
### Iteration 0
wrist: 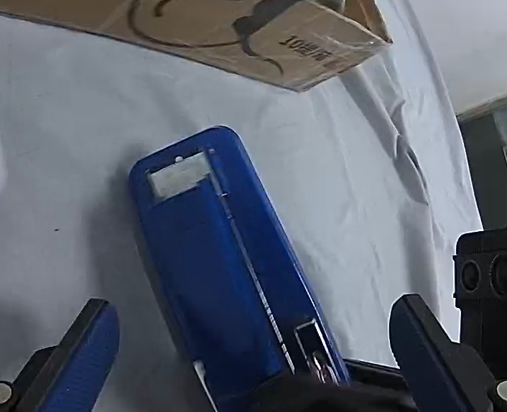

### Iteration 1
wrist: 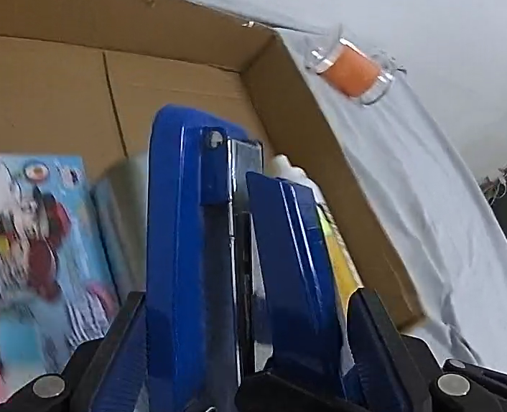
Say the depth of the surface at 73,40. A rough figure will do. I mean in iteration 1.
In camera coordinates, the surface at 73,40 has a depth of 0.38m.
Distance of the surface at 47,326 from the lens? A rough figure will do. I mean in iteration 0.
Relative to the camera, the surface at 47,326 sits at a depth of 0.16m.
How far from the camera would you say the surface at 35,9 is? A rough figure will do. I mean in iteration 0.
The surface at 35,9 lies at roughly 0.17m from the camera.
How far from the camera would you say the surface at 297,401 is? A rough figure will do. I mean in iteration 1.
The distance between the lens and the surface at 297,401 is 0.11m.
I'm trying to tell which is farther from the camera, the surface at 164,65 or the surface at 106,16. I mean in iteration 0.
Between the surface at 106,16 and the surface at 164,65, the one that lies farther from the camera is the surface at 164,65.
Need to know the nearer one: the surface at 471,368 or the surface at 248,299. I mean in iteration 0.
The surface at 471,368 and the surface at 248,299 differ in depth, and the closer of them is the surface at 471,368.
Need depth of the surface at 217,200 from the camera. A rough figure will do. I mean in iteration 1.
The camera's distance to the surface at 217,200 comes out to 0.14m.
